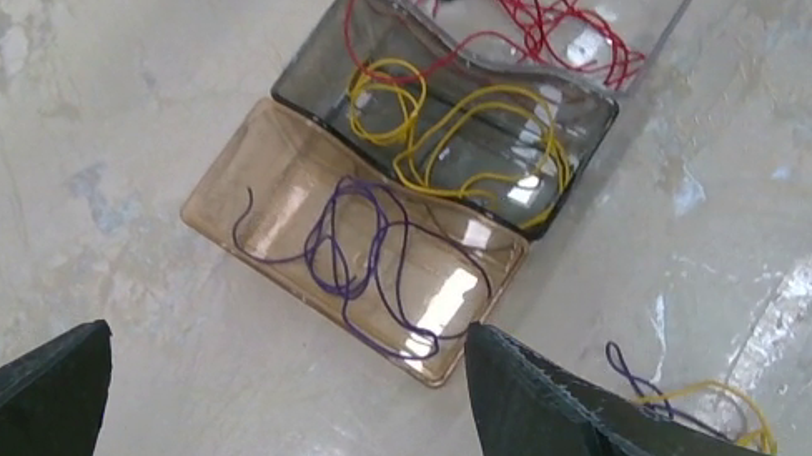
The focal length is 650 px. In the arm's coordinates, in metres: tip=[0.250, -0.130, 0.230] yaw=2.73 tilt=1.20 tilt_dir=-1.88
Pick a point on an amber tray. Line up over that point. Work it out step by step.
Amber tray: pixel (283, 160)
Spot straight below the gripper: (405, 410)
Gap right in the image ≈ -0.068 m
Gap up in the image ≈ 0.151 m
Image right, in the arm's axes = (cos(yaw), sin(yaw)) = (cos(2.73), sin(2.73)) = (-0.916, 0.400)
Image up, in the arm's axes = (-sin(yaw), cos(yaw)) = (-0.400, -0.916)
Move = gap right × image right + gap up × image up = -0.068 × (-0.916, 0.400) + 0.151 × (-0.400, -0.916) = (0.002, -0.166) m
New position = tip + move = (0.250, -0.130) + (0.002, -0.166) = (0.252, -0.296) m
Length of the move = √(0.002² + (-0.166)²) = 0.166 m
Already lined up (within 0.02 m)? 0.166 ≥ 0.02, so no
